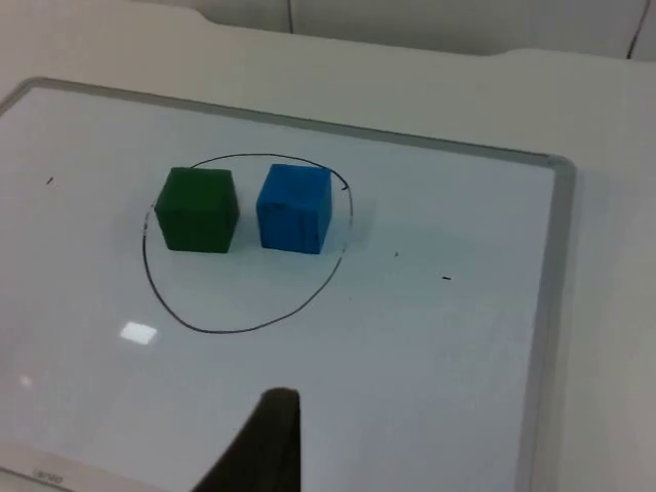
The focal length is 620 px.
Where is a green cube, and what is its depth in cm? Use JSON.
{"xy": [197, 209], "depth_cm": 47.8}
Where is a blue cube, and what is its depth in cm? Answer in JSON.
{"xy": [294, 202], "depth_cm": 47.7}
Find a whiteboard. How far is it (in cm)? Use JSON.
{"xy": [413, 358], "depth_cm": 44.0}
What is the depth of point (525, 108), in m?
0.63
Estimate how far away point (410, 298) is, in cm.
47.5
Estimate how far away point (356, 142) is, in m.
0.61
